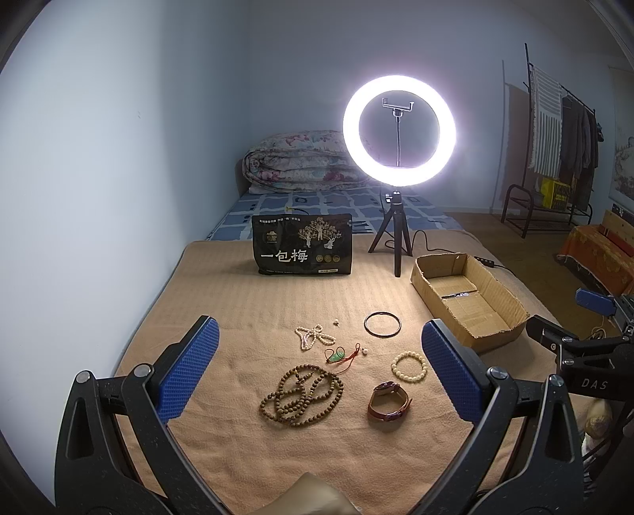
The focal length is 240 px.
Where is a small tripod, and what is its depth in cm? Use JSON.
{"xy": [395, 206], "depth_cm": 56.5}
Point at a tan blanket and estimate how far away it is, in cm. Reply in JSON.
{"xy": [212, 279], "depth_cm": 56.7}
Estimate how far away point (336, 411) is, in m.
0.29
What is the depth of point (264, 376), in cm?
34.0
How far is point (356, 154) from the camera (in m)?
0.51
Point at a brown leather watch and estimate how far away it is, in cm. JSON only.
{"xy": [390, 387], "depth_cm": 29.9}
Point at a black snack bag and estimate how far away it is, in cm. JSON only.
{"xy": [289, 244], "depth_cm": 56.8}
